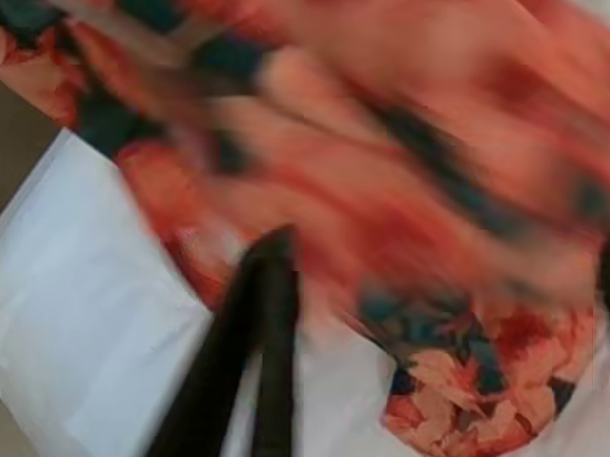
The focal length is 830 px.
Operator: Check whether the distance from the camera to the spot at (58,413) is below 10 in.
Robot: nope
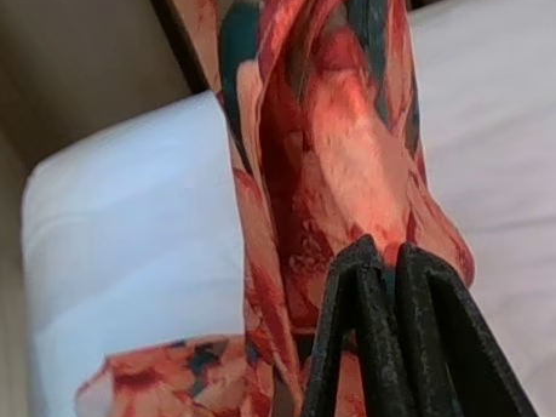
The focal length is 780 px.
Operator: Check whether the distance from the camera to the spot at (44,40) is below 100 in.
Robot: yep
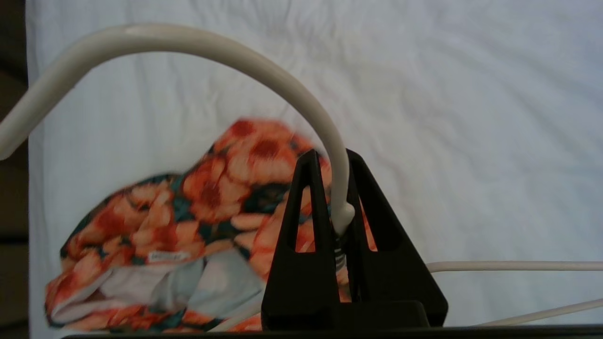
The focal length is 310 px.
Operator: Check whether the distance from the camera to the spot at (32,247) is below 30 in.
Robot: yep
